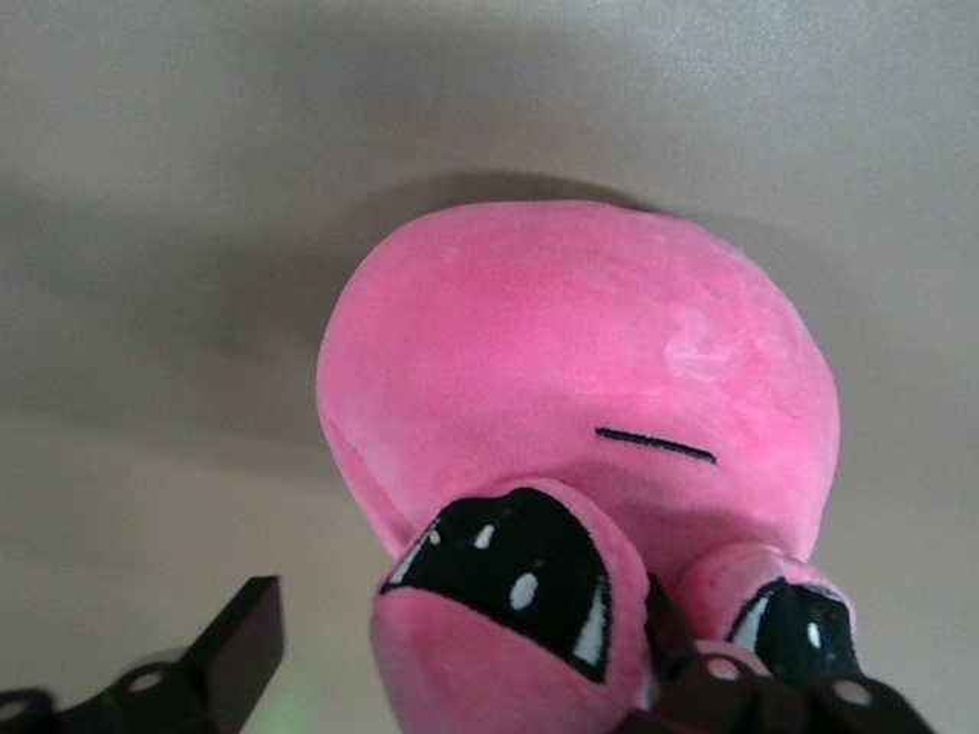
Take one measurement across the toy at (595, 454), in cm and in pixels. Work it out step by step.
Physical size ≈ 15.9 cm
Endpoints: (363, 508), (836, 400)
Size in pixels = √((836 - 363)² + (508 - 400)²) = 485 px
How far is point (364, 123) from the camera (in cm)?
23.1
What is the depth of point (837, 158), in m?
0.219
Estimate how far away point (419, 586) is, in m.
0.138
